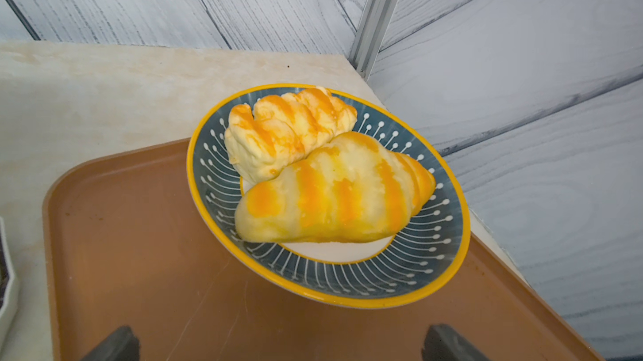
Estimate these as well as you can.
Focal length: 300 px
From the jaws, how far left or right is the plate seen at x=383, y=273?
Maybe 6.0 centimeters right.
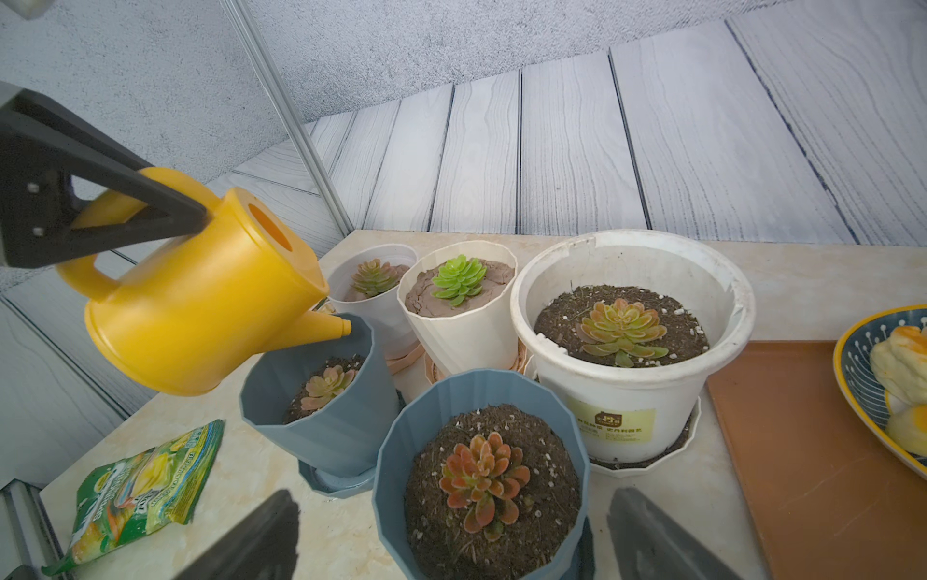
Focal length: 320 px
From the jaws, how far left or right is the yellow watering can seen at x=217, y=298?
Maybe 15.6 centimeters left.
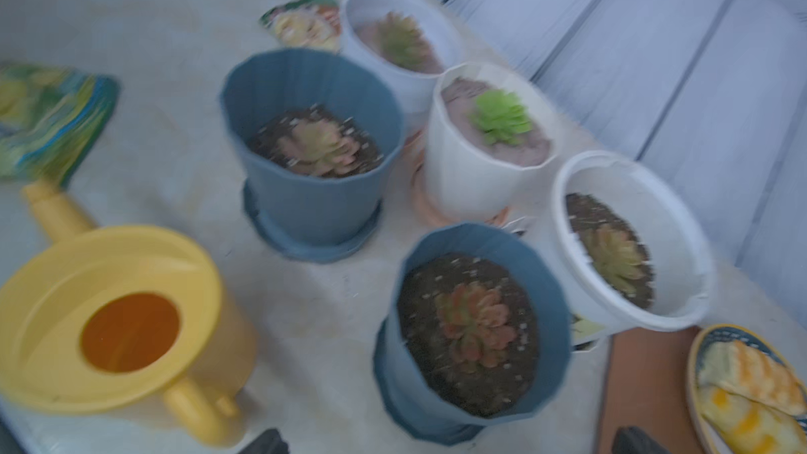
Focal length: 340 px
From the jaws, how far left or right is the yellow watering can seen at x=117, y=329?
Maybe 19.2 centimeters left.
